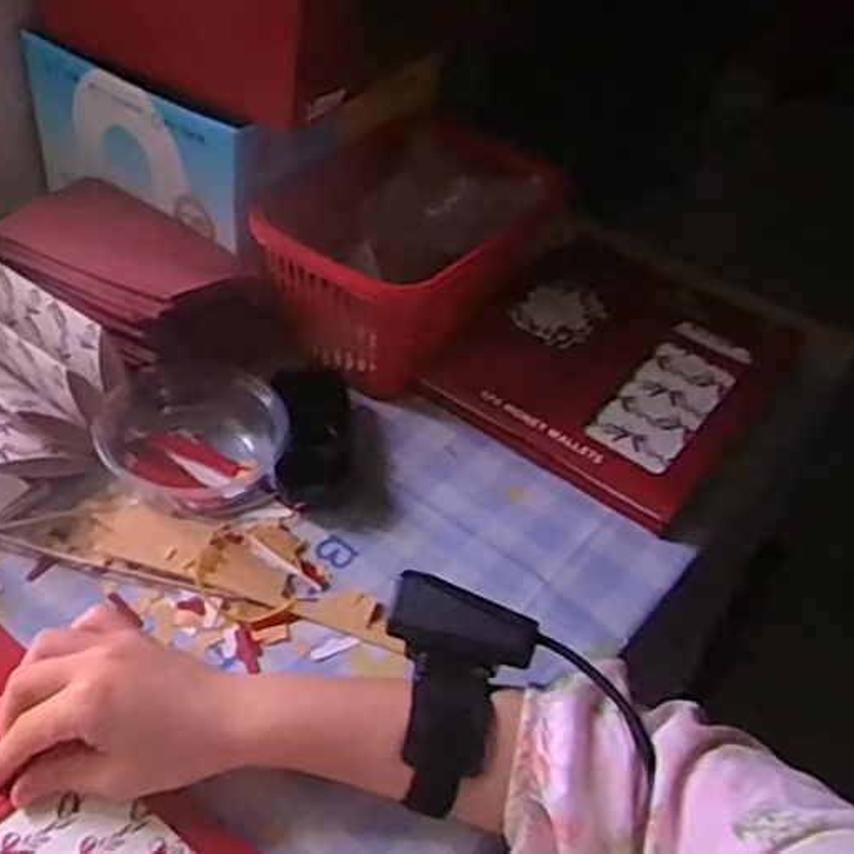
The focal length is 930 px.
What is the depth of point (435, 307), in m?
0.629
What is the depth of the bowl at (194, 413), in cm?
58.5
